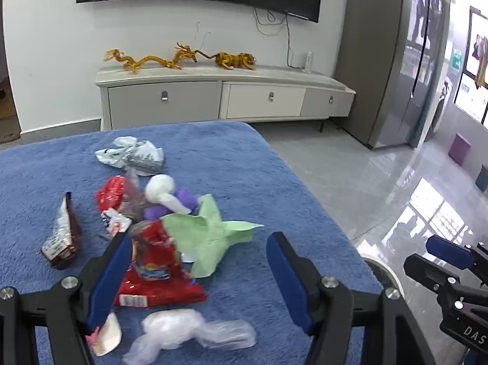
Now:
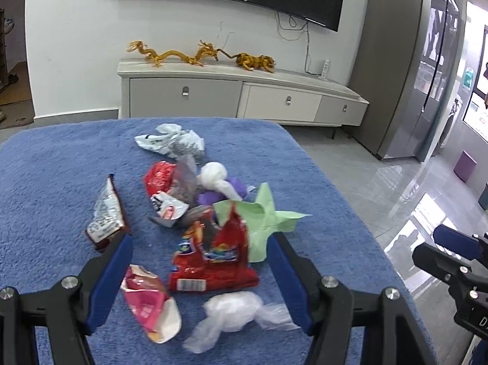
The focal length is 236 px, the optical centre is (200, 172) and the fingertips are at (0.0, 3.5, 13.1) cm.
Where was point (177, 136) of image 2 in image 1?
[133, 148]
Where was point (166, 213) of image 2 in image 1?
[113, 229]
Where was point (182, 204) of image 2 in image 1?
[127, 220]
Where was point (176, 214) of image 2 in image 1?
[122, 230]
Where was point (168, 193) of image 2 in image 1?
[118, 209]
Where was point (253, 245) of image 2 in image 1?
[197, 260]
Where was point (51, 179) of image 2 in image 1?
[19, 199]
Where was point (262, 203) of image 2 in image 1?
[205, 216]
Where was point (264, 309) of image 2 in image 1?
[205, 327]
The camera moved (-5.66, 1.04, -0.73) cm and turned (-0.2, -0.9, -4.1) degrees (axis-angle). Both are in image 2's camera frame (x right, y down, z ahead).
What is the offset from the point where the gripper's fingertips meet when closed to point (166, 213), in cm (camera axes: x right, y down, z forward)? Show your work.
In image 1: (113, 229)
Lens distortion: too large to triangulate
Depth by eye ≈ 24.0 cm
Right of the camera = (x - centre x) × depth / focal length = (166 - 200) × 24.0 / 236 = -3.5 cm
Down from the camera = (y - centre y) × depth / focal length = (213 - 172) × 24.0 / 236 = 4.2 cm
Offset = (right, down, depth) - fingertips = (-3.5, 4.2, 24.0) - (0.0, 3.5, 13.1) = (-3.5, 0.7, 10.9) cm
If I closed now, would that point be between the fingertips? no
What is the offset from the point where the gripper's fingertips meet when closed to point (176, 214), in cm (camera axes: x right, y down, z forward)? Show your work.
In image 1: (122, 230)
Lens distortion: too large to triangulate
Depth by eye ≈ 23.3 cm
Right of the camera ≈ -2.4 cm
Down from the camera ≈ 4.3 cm
Offset = (right, down, depth) - fingertips = (-2.4, 4.3, 23.3) - (0.0, 3.5, 13.1) = (-2.4, 0.8, 10.2) cm
If I closed now, would that point be between the fingertips? no
